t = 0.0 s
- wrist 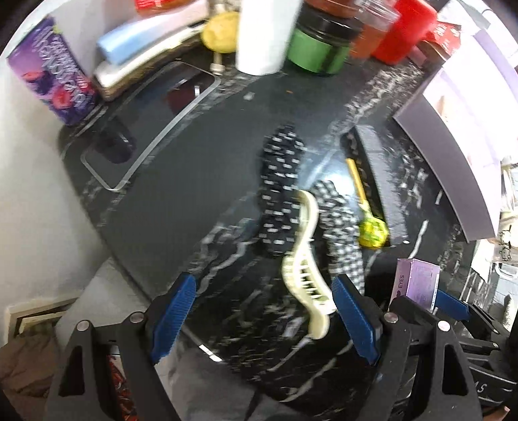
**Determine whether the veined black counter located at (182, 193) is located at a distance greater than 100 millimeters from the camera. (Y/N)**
Y

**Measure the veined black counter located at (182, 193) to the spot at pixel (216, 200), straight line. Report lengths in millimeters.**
30

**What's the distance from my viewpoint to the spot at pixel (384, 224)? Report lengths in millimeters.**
172

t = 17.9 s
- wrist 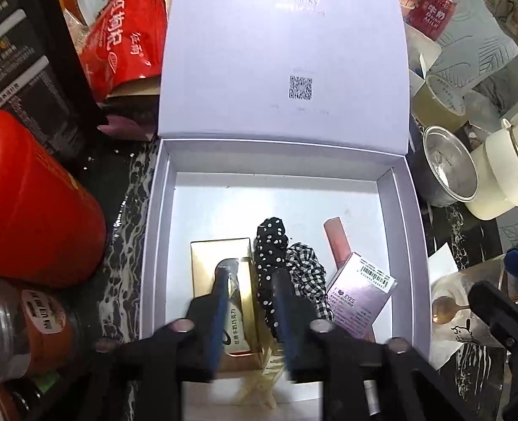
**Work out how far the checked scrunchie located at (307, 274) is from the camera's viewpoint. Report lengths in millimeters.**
186

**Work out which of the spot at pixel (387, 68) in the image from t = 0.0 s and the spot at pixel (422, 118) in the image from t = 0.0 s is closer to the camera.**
spot at pixel (422, 118) in the image from t = 0.0 s

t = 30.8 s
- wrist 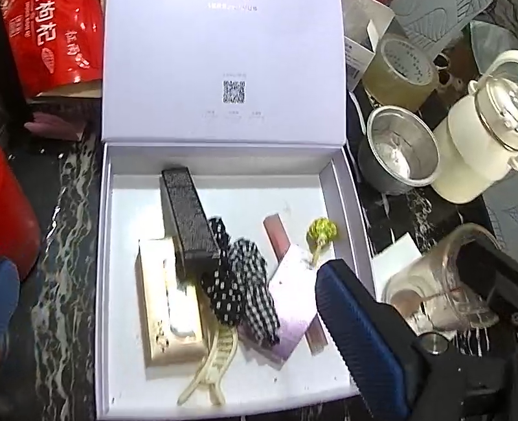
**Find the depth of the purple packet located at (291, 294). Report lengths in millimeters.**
330

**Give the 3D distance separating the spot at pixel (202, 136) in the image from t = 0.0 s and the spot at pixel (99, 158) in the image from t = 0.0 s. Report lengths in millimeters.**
109

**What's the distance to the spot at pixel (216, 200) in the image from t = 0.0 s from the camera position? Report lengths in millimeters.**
164

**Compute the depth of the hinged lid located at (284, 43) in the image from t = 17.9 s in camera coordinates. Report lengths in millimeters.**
176

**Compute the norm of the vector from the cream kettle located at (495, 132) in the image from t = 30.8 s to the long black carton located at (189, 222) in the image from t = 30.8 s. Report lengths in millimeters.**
310

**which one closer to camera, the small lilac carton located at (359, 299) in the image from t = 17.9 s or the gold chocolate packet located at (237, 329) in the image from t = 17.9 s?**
gold chocolate packet

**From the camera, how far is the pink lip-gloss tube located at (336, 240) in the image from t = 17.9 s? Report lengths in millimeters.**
225

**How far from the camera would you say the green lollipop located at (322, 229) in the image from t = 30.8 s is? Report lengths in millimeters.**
364

